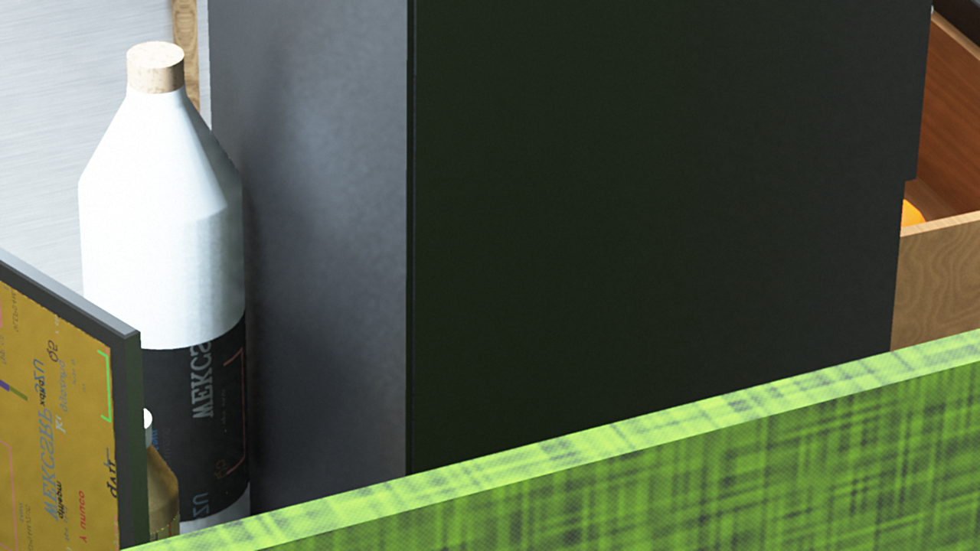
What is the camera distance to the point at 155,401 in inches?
73.15

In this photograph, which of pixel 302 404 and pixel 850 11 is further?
pixel 302 404

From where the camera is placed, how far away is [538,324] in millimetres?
1682

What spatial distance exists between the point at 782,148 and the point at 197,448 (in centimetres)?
39.3

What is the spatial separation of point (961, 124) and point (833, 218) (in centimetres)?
27.0

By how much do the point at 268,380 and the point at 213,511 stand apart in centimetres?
8.3

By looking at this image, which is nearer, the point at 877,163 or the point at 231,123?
the point at 877,163

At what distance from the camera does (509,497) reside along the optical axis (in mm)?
1263

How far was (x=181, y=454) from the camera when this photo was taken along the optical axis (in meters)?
1.878

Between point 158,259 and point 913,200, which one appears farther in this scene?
point 913,200

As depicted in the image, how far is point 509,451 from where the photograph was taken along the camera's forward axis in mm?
1278

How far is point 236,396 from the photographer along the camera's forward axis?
1.885 meters

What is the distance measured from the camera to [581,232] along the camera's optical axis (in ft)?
5.462

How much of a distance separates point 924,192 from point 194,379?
1.511 feet

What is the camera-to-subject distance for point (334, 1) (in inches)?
65.25

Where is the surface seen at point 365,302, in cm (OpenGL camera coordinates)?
(-6.2, -1.4, -170.3)

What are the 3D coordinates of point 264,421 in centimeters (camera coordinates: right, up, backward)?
(-12.7, -8.2, -191.0)
